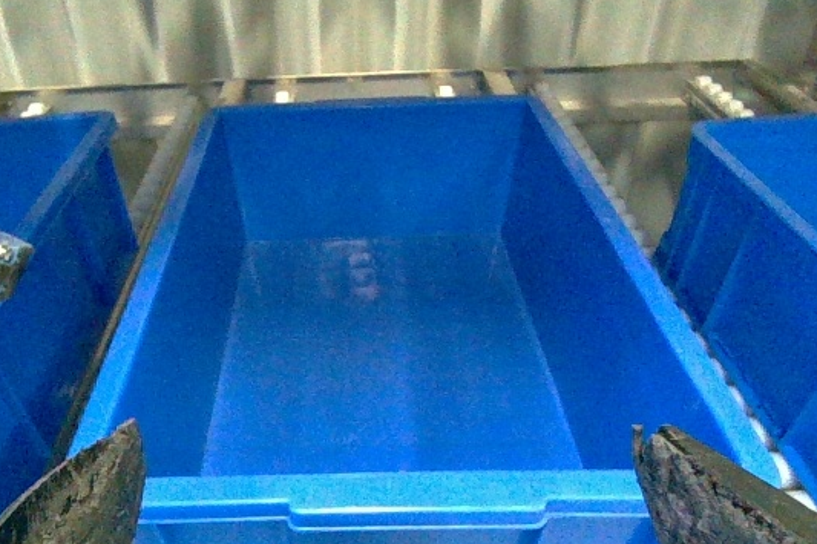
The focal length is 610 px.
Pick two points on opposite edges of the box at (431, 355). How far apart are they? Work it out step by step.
Real size ≈ 35.3 cm
Endpoints: (104, 363), (703, 350)
Apparent size = sqrt((703 - 104)^2 + (363 - 350)^2) = 599 px
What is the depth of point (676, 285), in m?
0.626
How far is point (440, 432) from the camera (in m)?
0.536
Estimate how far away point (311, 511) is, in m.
0.297
